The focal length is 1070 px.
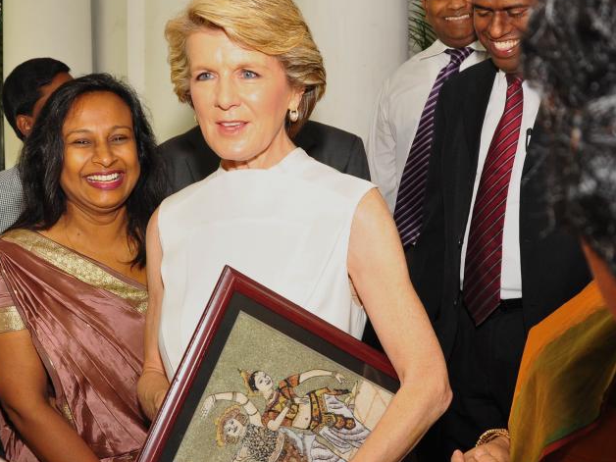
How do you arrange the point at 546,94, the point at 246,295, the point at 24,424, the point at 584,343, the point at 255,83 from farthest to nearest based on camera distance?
the point at 24,424 > the point at 255,83 > the point at 246,295 > the point at 584,343 > the point at 546,94

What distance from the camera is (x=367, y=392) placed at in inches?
89.1

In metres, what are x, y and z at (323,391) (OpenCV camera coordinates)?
(0.03, 0.33, 2.21)

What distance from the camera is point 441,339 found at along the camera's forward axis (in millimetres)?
3635

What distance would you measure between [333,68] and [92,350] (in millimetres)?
1984

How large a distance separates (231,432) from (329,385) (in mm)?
232

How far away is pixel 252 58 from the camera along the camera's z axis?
252 cm

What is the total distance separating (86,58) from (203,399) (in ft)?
16.3

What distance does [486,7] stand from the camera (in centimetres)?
375

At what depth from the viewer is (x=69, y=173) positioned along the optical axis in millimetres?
3372

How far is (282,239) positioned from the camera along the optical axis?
2.41 metres

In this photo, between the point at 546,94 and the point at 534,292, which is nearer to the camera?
the point at 546,94

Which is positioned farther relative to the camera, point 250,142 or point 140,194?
point 140,194

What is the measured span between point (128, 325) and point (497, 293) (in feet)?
3.90

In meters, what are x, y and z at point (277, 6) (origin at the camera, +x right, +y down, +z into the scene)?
(-0.07, -0.53, 2.53)

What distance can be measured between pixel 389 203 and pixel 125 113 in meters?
1.49

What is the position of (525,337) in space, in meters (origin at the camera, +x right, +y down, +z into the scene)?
(0.70, 0.34, 3.47)

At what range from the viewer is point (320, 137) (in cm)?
419

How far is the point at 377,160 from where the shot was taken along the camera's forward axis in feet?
15.8

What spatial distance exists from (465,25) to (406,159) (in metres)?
0.86

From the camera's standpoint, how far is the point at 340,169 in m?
4.12

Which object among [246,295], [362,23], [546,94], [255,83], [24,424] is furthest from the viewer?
[362,23]

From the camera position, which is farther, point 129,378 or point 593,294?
point 129,378
